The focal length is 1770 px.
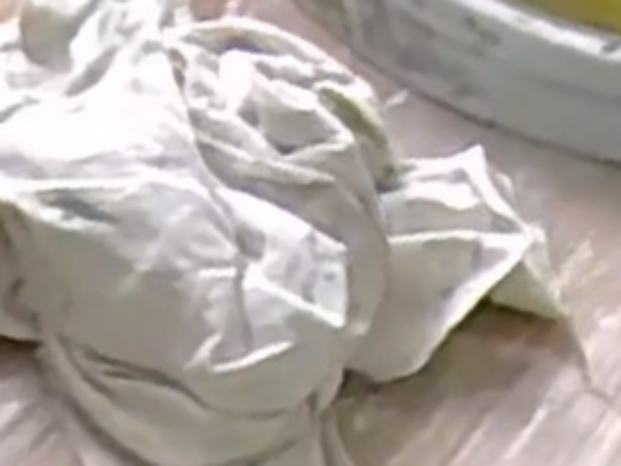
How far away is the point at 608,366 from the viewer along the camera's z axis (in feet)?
1.604

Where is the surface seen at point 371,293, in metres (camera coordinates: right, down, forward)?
(0.015, 0.015, 0.449)

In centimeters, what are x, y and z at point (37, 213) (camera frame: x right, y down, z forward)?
(-6.6, -0.5, 42.9)

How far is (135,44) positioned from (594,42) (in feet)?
0.440

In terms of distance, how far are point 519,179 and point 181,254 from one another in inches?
5.20

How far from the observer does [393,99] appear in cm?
53.4

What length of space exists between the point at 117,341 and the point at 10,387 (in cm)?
4.4

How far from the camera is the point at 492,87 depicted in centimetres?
52.0

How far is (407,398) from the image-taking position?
0.474m

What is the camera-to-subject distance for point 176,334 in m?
0.422

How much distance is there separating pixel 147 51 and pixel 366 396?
0.108 m

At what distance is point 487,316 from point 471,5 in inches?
3.47

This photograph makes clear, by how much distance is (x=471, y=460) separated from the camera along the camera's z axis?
0.468 meters

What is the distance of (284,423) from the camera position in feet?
1.427

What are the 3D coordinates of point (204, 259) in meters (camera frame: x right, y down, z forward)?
(-0.025, 0.006, 0.421)

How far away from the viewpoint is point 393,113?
0.534m

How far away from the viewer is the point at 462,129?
0.530m
